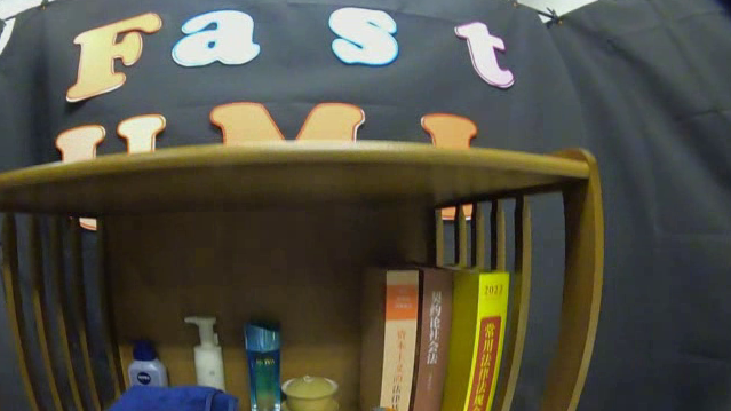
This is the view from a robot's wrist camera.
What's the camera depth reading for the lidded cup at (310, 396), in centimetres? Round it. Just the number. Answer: 47
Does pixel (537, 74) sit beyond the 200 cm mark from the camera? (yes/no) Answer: no
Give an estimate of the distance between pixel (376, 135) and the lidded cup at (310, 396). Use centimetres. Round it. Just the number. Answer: 63
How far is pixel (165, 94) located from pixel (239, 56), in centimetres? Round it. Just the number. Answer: 20
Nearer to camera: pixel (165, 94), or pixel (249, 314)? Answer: pixel (249, 314)
